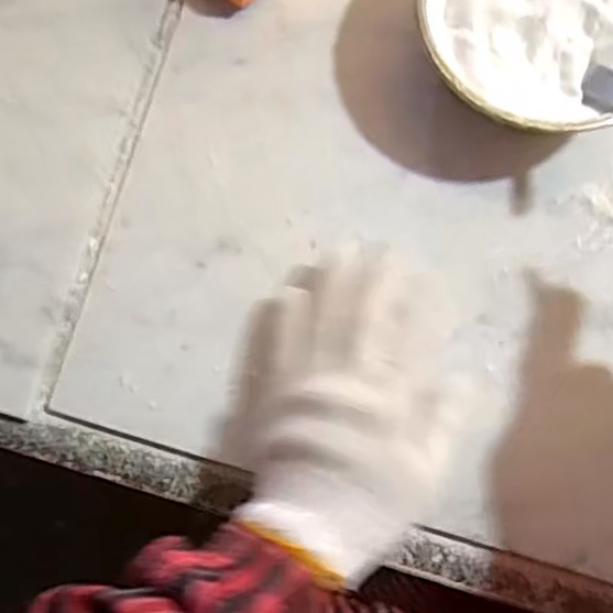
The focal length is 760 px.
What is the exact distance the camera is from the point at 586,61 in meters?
0.45

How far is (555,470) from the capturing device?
1.403ft

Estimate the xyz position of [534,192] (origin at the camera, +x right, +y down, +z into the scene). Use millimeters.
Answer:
(131, -63, 466)

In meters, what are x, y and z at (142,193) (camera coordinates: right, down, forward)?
(-0.099, -0.065, 0.458)

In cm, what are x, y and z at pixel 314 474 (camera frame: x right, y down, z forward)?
(0.3, 8.3, 36.3)

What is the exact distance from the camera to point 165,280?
1.472ft

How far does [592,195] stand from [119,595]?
345mm

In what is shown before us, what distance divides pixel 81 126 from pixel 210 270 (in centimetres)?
11.7

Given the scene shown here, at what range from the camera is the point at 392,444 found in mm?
368

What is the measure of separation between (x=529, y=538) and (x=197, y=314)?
227mm

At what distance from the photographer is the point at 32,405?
1.401 feet

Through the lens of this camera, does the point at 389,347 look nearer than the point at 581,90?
Yes

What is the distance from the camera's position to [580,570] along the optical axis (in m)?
0.41

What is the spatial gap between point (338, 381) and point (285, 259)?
9.7 cm

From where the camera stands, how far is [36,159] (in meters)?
0.46

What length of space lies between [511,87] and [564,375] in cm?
15.9

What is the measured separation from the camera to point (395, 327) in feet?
1.32

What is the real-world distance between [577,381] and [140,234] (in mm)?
265

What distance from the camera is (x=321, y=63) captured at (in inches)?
18.99
